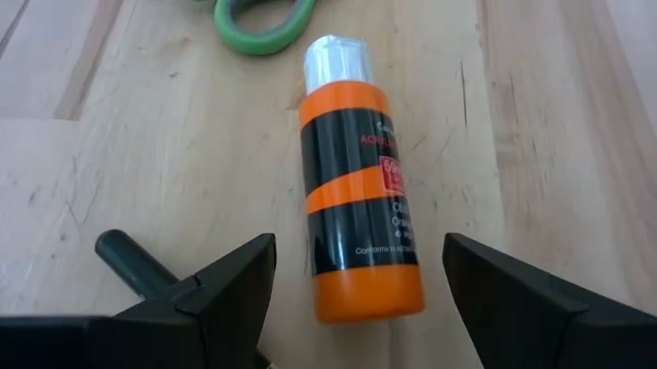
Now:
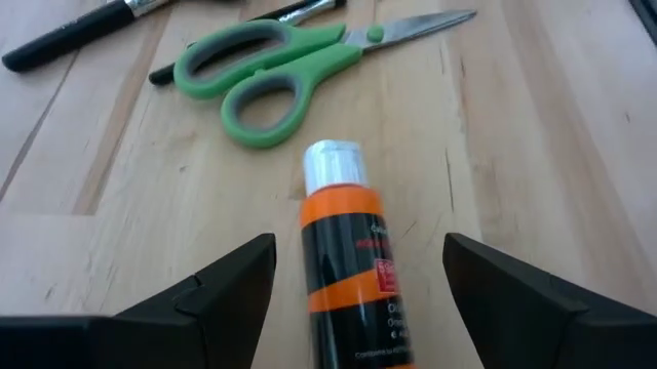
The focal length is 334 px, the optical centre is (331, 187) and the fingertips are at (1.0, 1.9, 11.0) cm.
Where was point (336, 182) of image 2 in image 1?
[341, 78]
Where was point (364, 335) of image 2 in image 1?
[366, 232]
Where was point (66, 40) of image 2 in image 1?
out of view
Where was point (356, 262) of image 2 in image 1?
[360, 159]
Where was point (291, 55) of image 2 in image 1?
out of view
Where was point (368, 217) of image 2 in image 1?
[373, 114]
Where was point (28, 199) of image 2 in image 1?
[6, 102]
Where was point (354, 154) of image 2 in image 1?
[360, 51]
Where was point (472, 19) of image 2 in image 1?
out of view
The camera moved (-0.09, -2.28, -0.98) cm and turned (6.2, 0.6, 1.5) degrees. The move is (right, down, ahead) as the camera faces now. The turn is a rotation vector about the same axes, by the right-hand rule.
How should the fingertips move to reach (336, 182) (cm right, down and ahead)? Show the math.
Same point in image 1: (341, 78)
Lens distortion: small
Without the rotation = (341, 78) rotated by (-6.2, -0.6, -1.5) degrees = (335, 117)
Disparity in y = 117 − 182 = -65 px
Pixels from centre = 117 − 187 = -70 px
Depth = (focal length × move down − pixels from centre × move ahead) ÷ disparity = (334 × (-2.28) − (-70) × (-0.98)) ÷ (-65) = (-761.52 − 68.6) ÷ (-65) = -830.12 ÷ (-65) = 12.8 cm
Right of the camera = (x − centre x) × depth ÷ focal length = (336 − 331) × 12.8 ÷ 334 = 0.2 cm
Down from the camera = (y − centre y) × depth ÷ focal length = (182 − 187) × 12.8 ÷ 334 = -0.2 cm
Offset = (right, down, depth) − fingertips = (0.2, -0.2, 12.8) − (1.0, 1.9, 11.0) = (-0.8, -2.1, 1.8) cm
Between the fingers? no
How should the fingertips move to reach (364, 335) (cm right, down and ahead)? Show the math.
Same point in image 1: (366, 232)
Lens distortion: small
Without the rotation = (366, 232) rotated by (-6.2, -0.6, -1.5) degrees = (365, 269)
Disparity in y = 269 − 335 = -66 px
Pixels from centre = 269 − 187 = 82 px
Depth = (focal length × move down − pixels from centre × move ahead) ÷ disparity = (334 × (-2.28) − 82 × (-0.98)) ÷ (-66) = (-761.52 − (-80.36)) ÷ (-66) = -681.16 ÷ (-66) = 10.3 cm
Right of the camera = (x − centre x) × depth ÷ focal length = (364 − 331) × 10.3 ÷ 334 = 1.0 cm
Down from the camera = (y − centre y) × depth ÷ focal length = (335 − 187) × 10.3 ÷ 334 = 4.6 cm
Offset = (right, down, depth) − fingertips = (1.0, 4.6, 10.3) − (1.0, 1.9, 11.0) = (0.0, 2.7, -0.7) cm
Between the fingers? no
